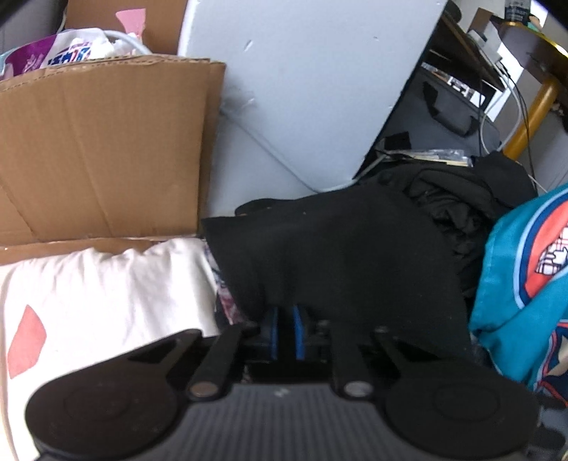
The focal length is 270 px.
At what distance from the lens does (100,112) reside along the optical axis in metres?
0.155

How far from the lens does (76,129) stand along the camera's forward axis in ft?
0.519

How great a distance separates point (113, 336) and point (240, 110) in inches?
9.68

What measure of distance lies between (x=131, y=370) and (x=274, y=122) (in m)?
0.260

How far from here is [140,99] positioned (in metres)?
0.159

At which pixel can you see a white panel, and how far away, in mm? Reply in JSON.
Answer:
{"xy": [302, 89], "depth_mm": 232}

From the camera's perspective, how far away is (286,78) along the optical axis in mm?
219

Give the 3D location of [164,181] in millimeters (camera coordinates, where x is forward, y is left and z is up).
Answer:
(235, 115, 70)

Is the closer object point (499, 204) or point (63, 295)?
point (63, 295)

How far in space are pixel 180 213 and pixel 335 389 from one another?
260 millimetres

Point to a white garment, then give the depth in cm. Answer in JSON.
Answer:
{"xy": [107, 301], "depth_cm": 21.3}

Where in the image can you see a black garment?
(337,248)

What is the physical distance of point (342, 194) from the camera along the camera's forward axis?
268 millimetres

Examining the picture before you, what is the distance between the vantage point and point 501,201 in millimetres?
272

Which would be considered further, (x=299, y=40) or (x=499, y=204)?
(x=499, y=204)

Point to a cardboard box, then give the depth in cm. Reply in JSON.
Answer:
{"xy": [107, 142], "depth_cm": 18.0}

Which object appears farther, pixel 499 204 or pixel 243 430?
pixel 499 204

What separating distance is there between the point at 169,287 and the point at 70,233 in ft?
0.524

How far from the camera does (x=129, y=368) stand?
0.208ft

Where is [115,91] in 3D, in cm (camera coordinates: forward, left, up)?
(14.6, 12.8, 12.4)

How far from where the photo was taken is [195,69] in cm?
15.3
